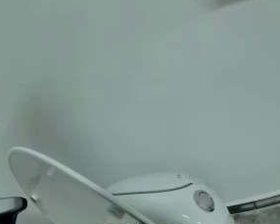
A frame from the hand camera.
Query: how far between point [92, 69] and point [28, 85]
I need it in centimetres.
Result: 28.4 cm
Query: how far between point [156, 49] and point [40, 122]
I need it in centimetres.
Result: 53.2 cm
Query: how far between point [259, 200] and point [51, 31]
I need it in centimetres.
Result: 105.1 cm
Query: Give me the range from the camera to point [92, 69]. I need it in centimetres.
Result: 42.9 cm
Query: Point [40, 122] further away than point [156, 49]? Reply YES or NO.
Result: YES
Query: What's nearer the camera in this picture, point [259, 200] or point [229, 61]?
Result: Point [229, 61]
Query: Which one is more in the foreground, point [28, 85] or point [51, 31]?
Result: Point [51, 31]
